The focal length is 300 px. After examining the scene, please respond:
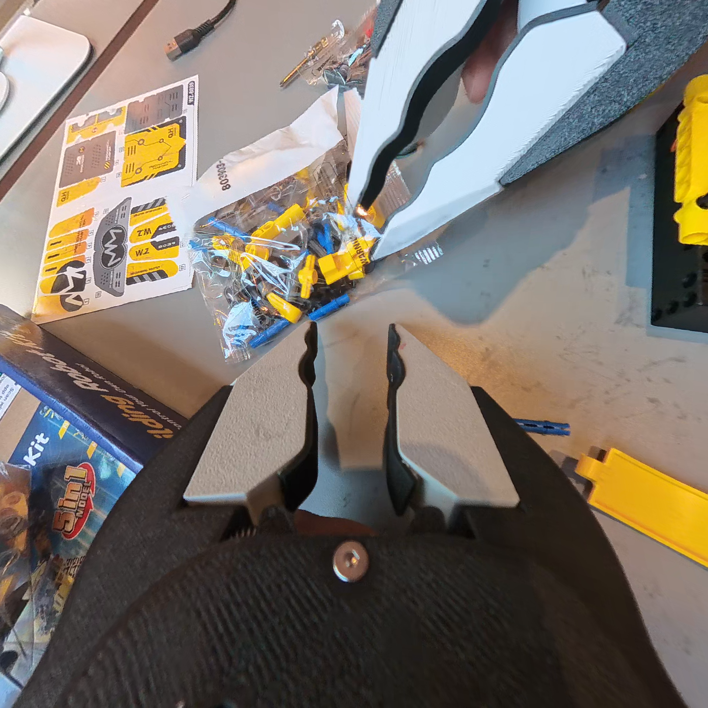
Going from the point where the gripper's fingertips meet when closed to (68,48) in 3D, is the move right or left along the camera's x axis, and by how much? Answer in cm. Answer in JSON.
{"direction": "left", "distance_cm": 26.9}

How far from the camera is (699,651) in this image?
0.340ft

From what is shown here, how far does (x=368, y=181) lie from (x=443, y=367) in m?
0.087

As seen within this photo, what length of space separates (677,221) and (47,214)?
0.396 meters

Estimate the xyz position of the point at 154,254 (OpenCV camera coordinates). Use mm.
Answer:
(-135, -67, 201)

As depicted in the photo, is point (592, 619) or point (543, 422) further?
point (543, 422)

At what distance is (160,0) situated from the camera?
0.904ft

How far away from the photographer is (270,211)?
159 mm

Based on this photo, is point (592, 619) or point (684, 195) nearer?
point (592, 619)

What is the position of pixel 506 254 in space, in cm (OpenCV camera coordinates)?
(7.8, -5.1, 15.3)

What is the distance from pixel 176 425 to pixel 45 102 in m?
0.343

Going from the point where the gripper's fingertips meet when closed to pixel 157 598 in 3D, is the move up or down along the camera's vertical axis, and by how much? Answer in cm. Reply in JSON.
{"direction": "down", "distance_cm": 5.3}

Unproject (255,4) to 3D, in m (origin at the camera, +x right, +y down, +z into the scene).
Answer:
(-0.081, -0.289, 0.245)

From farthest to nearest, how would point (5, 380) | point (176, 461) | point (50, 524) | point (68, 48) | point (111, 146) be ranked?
point (68, 48)
point (111, 146)
point (5, 380)
point (50, 524)
point (176, 461)

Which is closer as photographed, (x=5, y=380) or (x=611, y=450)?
(x=611, y=450)

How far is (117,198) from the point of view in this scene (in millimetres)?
222

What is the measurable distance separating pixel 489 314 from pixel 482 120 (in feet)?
0.259

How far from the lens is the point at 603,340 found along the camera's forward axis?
134mm

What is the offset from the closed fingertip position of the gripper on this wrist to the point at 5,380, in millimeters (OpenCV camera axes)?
(-226, 32, 41)

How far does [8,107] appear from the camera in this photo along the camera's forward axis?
0.275 metres

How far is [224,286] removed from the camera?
169 mm

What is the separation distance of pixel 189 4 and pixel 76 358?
32.7cm

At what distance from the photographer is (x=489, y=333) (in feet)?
0.476

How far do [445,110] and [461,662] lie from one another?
0.640 ft

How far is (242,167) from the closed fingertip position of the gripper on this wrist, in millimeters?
107

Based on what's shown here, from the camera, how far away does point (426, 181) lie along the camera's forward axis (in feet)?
0.387

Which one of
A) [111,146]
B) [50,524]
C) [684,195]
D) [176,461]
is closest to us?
[176,461]
